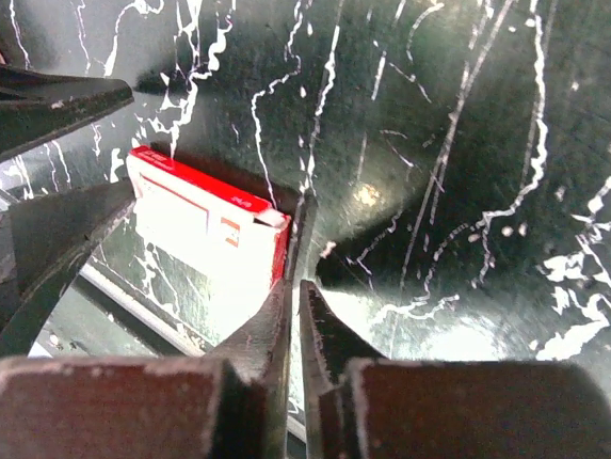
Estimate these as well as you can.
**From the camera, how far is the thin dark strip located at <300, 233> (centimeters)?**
14.8

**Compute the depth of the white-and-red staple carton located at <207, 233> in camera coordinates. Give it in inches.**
6.3

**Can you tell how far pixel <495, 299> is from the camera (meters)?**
0.117

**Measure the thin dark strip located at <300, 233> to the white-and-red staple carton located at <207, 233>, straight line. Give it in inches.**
1.5

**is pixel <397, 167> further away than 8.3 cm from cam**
yep

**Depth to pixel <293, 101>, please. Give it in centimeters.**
12.9

